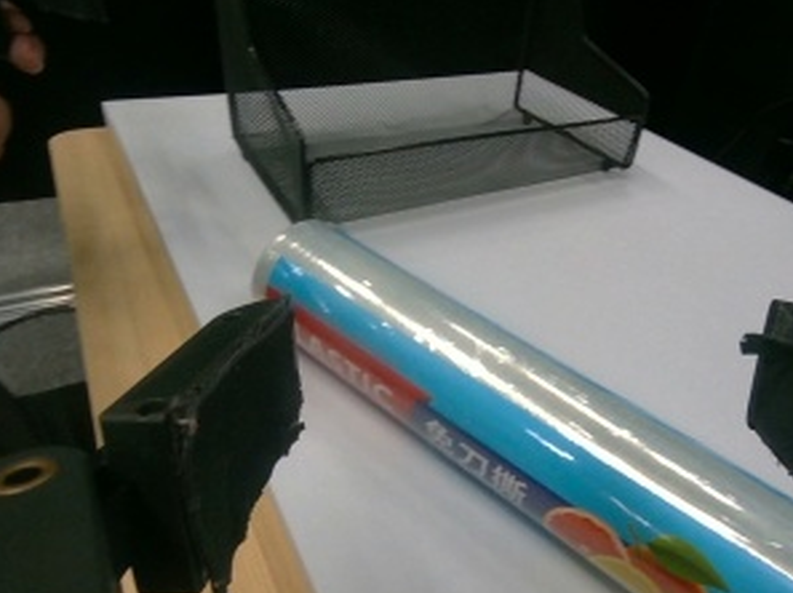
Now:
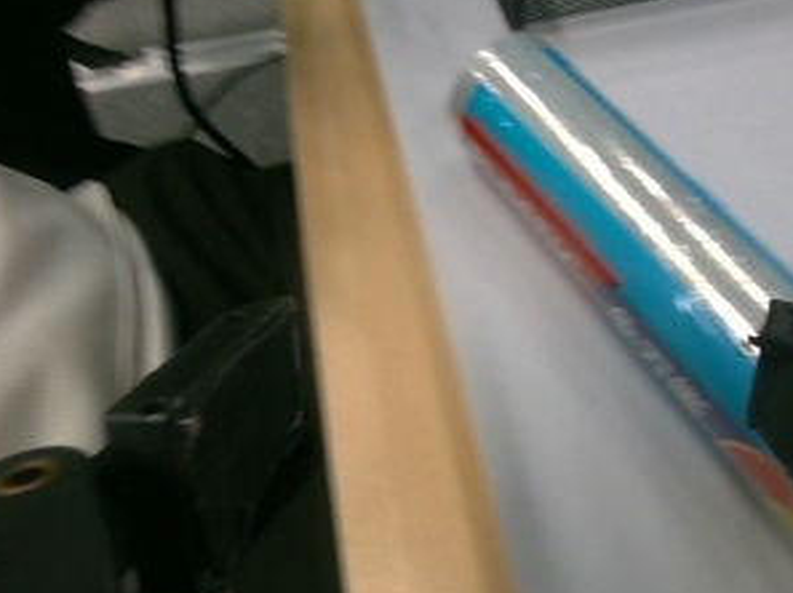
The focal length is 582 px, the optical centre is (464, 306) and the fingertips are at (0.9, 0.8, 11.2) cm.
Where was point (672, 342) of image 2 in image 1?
[485, 439]
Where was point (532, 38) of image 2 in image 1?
[326, 226]
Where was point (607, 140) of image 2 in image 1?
[409, 295]
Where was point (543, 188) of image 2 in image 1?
[351, 336]
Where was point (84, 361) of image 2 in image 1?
out of view
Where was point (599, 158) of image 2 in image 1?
[401, 308]
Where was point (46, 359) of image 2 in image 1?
out of view
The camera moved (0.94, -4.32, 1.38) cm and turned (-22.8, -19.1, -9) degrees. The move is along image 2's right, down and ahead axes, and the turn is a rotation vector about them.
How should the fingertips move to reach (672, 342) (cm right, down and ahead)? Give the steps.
Match in image 1: (485, 439)
Lens distortion: small
Without the rotation = (485, 439) rotated by (22.8, 19.1, 9) degrees = (686, 222)
Parallax in y = 222 - 342 = -120 px
Pixels from centre = 222 - 306 = -84 px
Depth = (focal length × move down - pixels from centre × move ahead) / parallax = (582 × (-4.32) - (-84) × 1.38) / (-120) = (-2514.24 - (-115.92)) / (-120) = -2398.32 / (-120) = 20.0 cm
Right of the camera = (x - centre x) × depth / focal length = (672 - 464) × 20.0 / 582 = 7.1 cm
Down from the camera = (y - centre y) × depth / focal length = (342 - 306) × 20.0 / 582 = 1.2 cm
Offset = (right, down, depth) - fingertips = (7.1, 1.2, 20.0) - (0.9, 0.8, 11.2) = (6.2, 0.4, 8.8) cm
Between the fingers? no
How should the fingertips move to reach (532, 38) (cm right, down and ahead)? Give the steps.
Match in image 1: (326, 226)
Lens distortion: small
Without the rotation = (326, 226) rotated by (22.8, 19.1, 9) degrees = (555, -44)
Parallax in y = -44 - 38 = -82 px
Pixels from centre = -44 - 306 = -350 px
Depth = (focal length × move down - pixels from centre × move ahead) / parallax = (582 × (-4.32) - (-350) × 1.38) / (-82) = (-2514.24 - (-483)) / (-82) = -2031.24 / (-82) = 24.8 cm
Right of the camera = (x - centre x) × depth / focal length = (532 - 464) × 24.8 / 582 = 2.9 cm
Down from the camera = (y - centre y) × depth / focal length = (38 - 306) × 24.8 / 582 = -11.4 cm
Offset = (right, down, depth) - fingertips = (2.9, -11.4, 24.8) - (0.9, 0.8, 11.2) = (2.0, -12.2, 13.6) cm
Between the fingers? no
